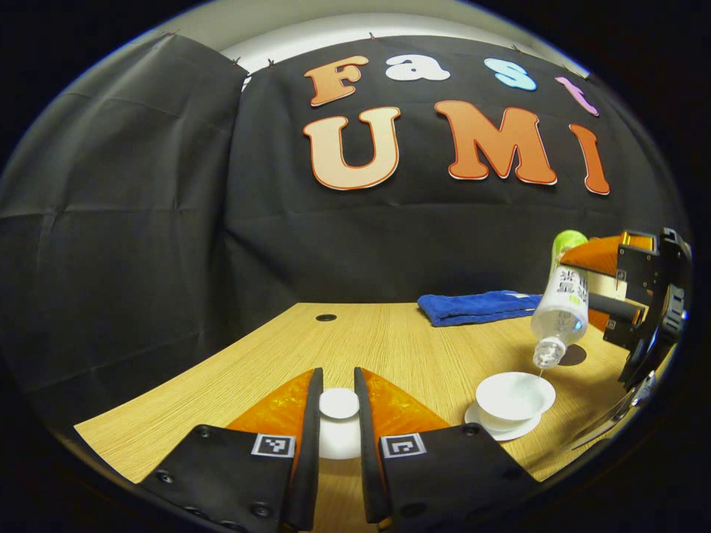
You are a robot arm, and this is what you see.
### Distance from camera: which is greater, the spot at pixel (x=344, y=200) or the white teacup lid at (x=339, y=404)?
The spot at pixel (x=344, y=200).

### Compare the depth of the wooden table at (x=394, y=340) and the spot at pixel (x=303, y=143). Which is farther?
The spot at pixel (x=303, y=143).

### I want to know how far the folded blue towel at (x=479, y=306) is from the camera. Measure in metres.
Approx. 0.543 m.

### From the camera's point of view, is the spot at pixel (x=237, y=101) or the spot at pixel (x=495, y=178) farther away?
The spot at pixel (x=237, y=101).

